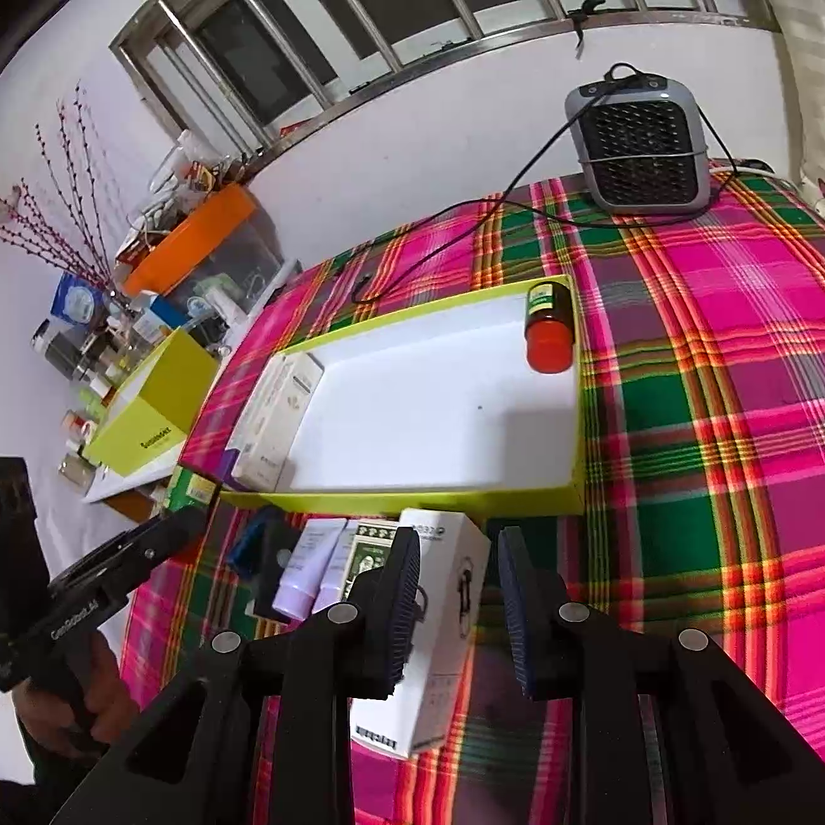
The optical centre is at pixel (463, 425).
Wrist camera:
Operator: Estimate the camera-relative 3D coordinates of the small red-capped bottle. Units: cm. Axes: x right, y down, z forward.
Robot: (5.1, -7.6, 22.0)
Operator: Can you work out the 3D position of the small grey heater relative to the camera? Please use x right, y down, z forward and give the numbers in cm.
Robot: (14.7, -24.4, 23.1)
